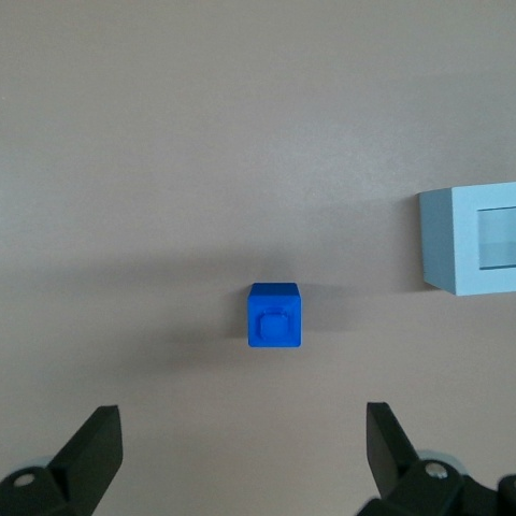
Query: what sideways move puts the gripper in line with the small bright blue plastic block near (274,303)?
Result: 1.0 cm right
Query: How far must the jaws travel forward to reach the level of the small bright blue plastic block near (274,303)?
A. 38.7 cm B. 20.0 cm
Result: B.
